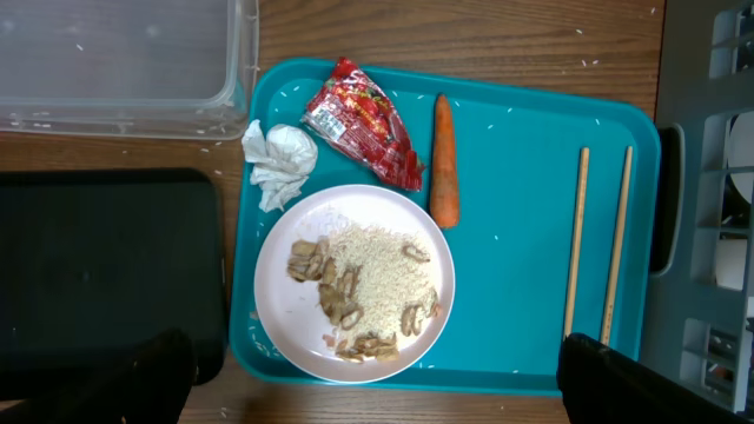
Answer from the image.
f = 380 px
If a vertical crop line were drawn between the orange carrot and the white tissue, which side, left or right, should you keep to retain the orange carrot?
right

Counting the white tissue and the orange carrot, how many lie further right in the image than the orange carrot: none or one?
none

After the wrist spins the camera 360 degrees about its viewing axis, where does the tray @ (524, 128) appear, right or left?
right

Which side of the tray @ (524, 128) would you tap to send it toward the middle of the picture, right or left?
right

